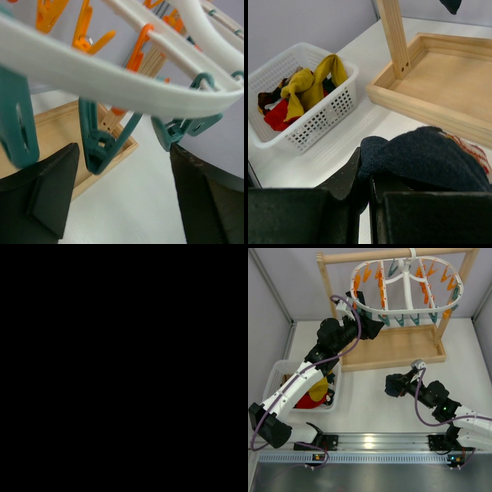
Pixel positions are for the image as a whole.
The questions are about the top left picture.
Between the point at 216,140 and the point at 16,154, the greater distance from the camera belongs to the point at 216,140.
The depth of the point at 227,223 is 66 mm.
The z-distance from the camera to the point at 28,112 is 90 mm.
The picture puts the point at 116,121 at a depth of 634 mm.
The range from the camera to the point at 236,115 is 680 mm.
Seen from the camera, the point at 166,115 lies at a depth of 82 mm.
